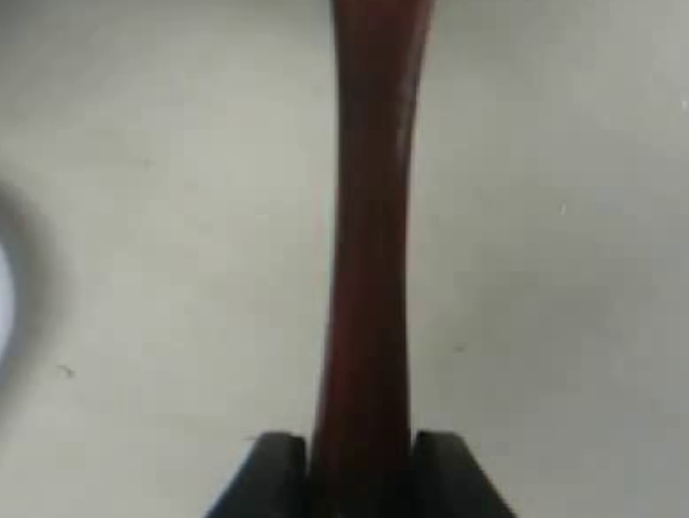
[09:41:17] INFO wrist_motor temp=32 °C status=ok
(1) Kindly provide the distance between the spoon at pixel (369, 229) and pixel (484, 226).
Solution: About 13.9 cm apart.
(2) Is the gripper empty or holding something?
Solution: Holding something
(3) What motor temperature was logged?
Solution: 32 °C
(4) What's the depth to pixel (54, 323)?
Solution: I'd say 18.4 cm.
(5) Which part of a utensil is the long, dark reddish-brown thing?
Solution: Handle
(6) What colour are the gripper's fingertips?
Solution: The gripper's fingertips are black.
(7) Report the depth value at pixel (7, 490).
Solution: Estimated at 19.5 cm.
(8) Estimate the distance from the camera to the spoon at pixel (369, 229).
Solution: The spoon at pixel (369, 229) sits about 10.1 cm away.
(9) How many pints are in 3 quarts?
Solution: 6 pints
